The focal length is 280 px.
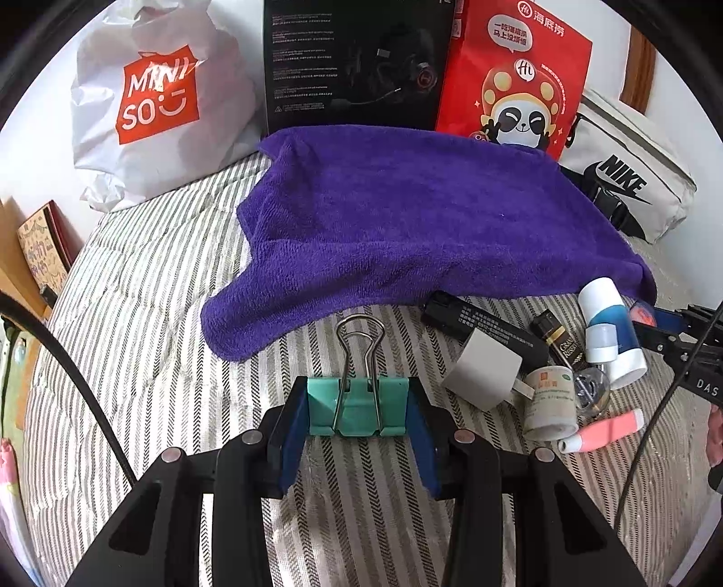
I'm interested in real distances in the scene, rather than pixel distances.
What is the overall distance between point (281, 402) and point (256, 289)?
0.054 m

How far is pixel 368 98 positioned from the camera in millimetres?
247

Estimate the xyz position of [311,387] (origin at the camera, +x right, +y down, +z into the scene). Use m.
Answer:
(-0.018, 0.030, 0.109)

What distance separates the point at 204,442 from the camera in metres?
0.106

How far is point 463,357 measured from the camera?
0.112m

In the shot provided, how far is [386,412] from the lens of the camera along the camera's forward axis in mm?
109

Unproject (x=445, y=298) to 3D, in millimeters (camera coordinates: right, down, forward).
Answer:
(49, -8, 148)

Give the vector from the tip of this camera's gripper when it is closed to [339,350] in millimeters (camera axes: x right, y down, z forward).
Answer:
(-9, -16, 9)

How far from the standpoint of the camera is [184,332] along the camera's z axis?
0.462ft

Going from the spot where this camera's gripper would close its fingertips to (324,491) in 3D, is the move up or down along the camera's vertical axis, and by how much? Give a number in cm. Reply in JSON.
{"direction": "down", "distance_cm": 4.0}

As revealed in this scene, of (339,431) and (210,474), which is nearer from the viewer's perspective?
(210,474)

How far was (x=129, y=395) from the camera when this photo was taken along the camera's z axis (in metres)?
0.113

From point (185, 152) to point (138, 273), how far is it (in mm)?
132

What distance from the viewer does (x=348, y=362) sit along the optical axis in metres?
0.133

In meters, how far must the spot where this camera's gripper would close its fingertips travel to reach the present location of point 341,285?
0.049

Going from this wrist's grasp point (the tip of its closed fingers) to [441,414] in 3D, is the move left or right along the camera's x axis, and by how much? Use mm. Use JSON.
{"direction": "right", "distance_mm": 29}

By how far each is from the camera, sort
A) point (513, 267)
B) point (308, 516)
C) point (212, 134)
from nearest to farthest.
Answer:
point (308, 516) → point (513, 267) → point (212, 134)

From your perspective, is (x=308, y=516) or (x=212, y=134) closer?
(x=308, y=516)

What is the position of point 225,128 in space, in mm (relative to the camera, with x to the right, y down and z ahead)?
(-136, -192, 215)

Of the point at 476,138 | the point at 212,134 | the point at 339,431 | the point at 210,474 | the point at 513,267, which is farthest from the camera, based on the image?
the point at 476,138

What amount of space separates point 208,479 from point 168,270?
0.536ft

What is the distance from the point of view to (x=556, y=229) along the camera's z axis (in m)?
0.219

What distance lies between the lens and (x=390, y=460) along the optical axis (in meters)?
0.109

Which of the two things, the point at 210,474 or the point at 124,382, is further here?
the point at 124,382

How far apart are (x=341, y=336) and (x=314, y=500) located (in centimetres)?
8.3

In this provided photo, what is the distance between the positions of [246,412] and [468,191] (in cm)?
25.9

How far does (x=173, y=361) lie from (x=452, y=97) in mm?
379
